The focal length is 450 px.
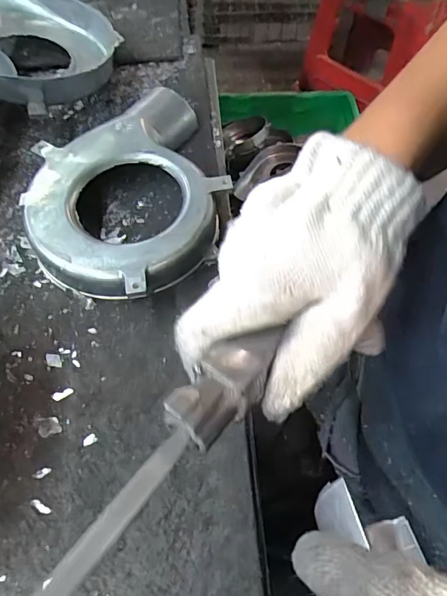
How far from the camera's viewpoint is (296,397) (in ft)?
0.648

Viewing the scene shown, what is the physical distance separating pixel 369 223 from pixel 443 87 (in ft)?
0.352

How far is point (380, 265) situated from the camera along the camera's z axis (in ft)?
0.648

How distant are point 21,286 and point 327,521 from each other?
261 millimetres

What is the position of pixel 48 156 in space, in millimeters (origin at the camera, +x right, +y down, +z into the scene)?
(-138, -111, 357)

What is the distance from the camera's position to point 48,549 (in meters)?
0.250

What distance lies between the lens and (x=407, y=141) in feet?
0.765

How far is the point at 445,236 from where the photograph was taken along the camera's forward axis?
9.08 inches

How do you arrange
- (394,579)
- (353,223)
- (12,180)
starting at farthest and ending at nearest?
1. (12,180)
2. (353,223)
3. (394,579)

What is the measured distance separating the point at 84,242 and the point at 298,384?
195mm

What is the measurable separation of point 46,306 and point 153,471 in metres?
0.195

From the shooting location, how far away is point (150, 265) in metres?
0.310

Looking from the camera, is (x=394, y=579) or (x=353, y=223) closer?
(x=394, y=579)

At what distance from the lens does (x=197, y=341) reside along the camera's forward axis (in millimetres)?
201

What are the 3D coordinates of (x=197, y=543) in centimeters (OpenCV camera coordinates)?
(-1.4, 13.5, 25.0)

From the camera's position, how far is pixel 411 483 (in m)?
0.302

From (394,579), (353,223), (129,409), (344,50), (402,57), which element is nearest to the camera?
(394,579)

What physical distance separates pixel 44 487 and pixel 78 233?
168 mm

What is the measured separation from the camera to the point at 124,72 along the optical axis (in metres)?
0.451

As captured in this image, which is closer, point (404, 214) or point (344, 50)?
point (404, 214)

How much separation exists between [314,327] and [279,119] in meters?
1.030

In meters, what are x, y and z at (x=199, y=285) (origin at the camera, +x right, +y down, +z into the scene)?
(-0.018, -0.009, 0.333)

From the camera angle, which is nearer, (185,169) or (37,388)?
(37,388)
